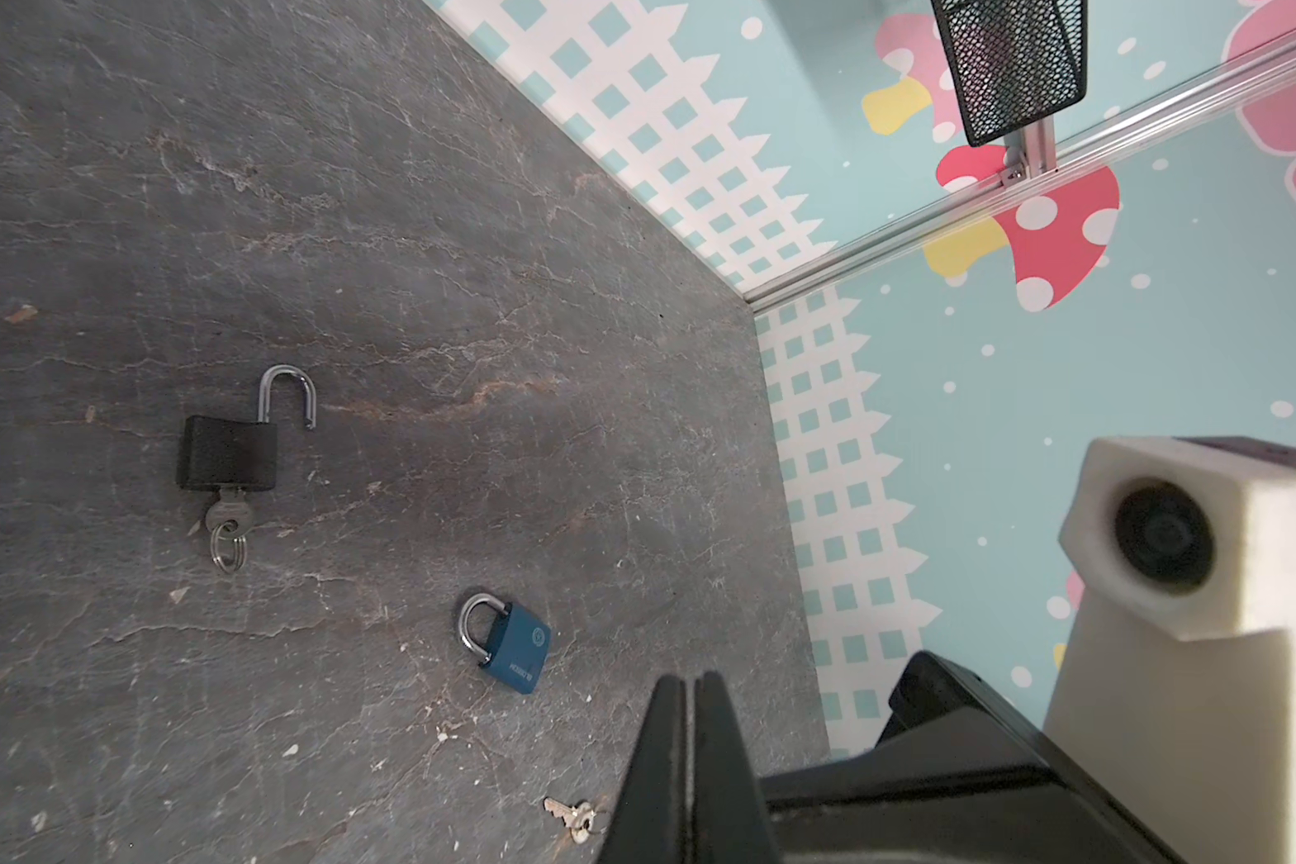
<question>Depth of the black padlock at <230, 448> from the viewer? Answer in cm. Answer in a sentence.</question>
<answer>The estimated depth of the black padlock at <230, 448> from the camera is 23.7 centimeters.</answer>
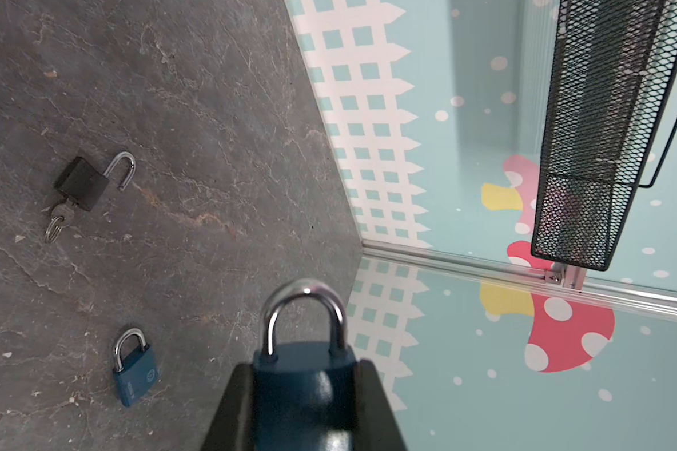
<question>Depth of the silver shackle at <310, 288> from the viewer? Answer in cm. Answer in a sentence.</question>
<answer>The estimated depth of the silver shackle at <310, 288> from the camera is 8.9 centimeters.</answer>
